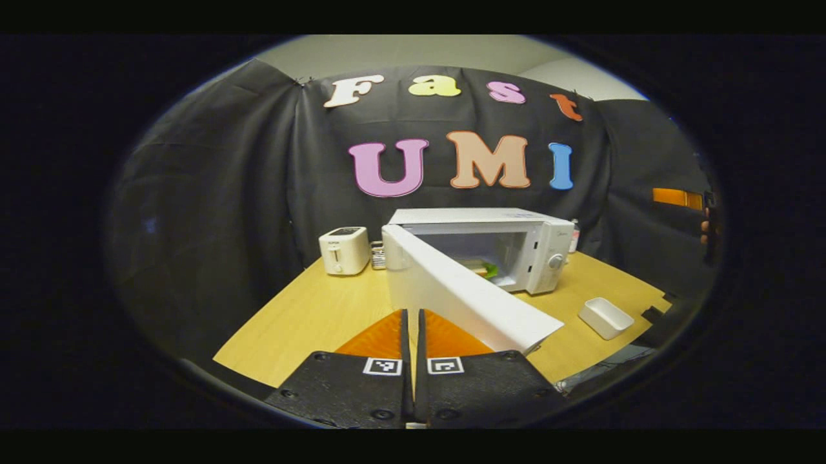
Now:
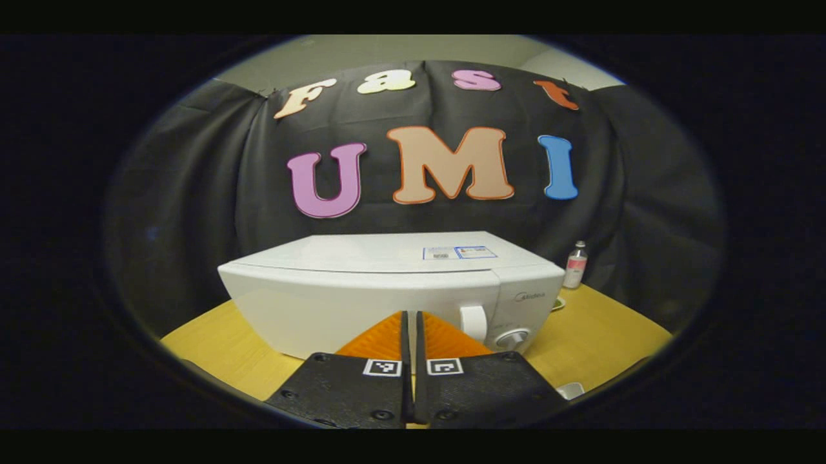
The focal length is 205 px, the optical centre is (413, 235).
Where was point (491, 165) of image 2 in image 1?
[516, 164]
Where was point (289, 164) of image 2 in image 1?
[351, 150]
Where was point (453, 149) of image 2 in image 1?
[492, 151]
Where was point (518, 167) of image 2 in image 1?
[532, 166]
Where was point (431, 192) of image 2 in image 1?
[477, 180]
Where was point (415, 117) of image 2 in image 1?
[465, 123]
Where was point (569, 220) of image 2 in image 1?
[566, 204]
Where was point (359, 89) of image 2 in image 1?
[410, 90]
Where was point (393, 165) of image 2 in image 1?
[449, 159]
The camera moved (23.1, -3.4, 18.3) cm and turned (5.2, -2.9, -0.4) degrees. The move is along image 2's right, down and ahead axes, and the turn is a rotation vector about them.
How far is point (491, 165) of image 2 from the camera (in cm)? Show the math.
Match in image 1: (516, 164)
Lens distortion: too large to triangulate
Depth by eye ≈ 53.9 cm
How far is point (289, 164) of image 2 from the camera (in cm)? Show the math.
Match in image 1: (351, 150)
Lens distortion: too large to triangulate
Depth by eye ≈ 59.9 cm
